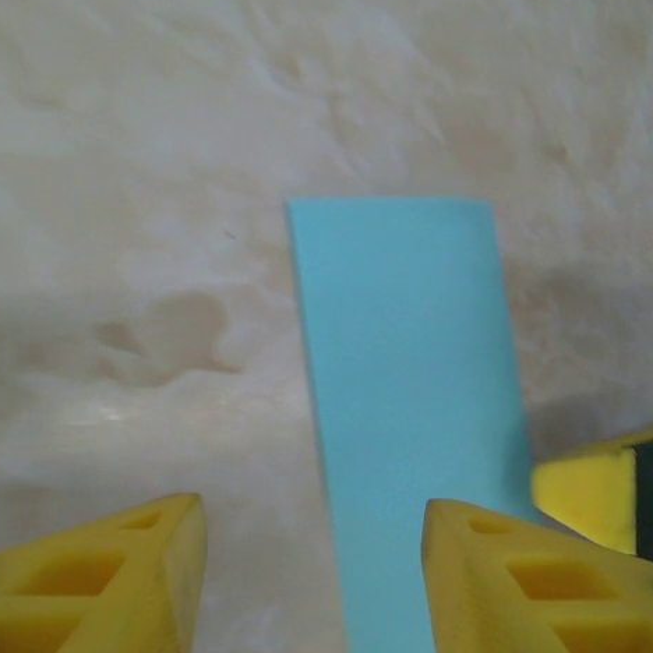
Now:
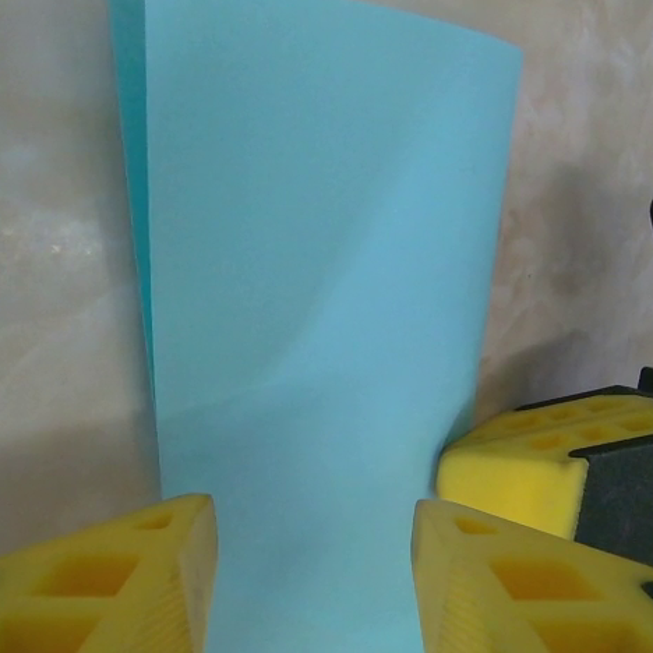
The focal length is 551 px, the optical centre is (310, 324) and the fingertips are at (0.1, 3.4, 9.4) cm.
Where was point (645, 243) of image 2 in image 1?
out of view
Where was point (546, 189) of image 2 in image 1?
[553, 279]
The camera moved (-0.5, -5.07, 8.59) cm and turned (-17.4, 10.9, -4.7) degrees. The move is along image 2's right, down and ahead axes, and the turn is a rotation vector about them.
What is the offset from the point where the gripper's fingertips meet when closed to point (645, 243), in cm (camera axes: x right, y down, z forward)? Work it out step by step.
Same point in image 1: out of view, so can't triangulate
Estimated depth ≈ 23.5 cm
Right of the camera ≈ 14.5 cm
Down from the camera ≈ -3.5 cm
Offset = (right, down, depth) − fingertips = (14.5, -3.5, 23.5) − (0.1, 3.4, 9.4) = (14.4, -6.9, 14.1) cm
Between the fingers? no
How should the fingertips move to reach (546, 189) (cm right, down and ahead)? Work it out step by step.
Same point in image 1: (553, 279)
Lens distortion: small
Without the rotation = (553, 279) rotated by (17.4, -10.9, 4.7) degrees = (457, 126)
Shift in x = 457 − 546 = -89 px
Pixels from centre = 457 − 310 = 147 px
Depth = (focal length × move right − pixels from centre × move ahead) / shift = (551 × (-0.5) − 147 × 8.59) / (-89) = (-275.5 − 1262.73) / (-89) = -1538.23 / (-89) = 17.3 cm
Right of the camera = (x − centre x) × depth / focal length = (546 − 310) × 17.3 / 551 = 7.4 cm
Down from the camera = (y − centre y) × depth / focal length = (189 − 324) × 17.3 / 551 = -4.2 cm
Offset = (right, down, depth) − fingertips = (7.4, -4.2, 17.3) − (0.1, 3.4, 9.4) = (7.3, -7.6, 7.9) cm
Between the fingers? no
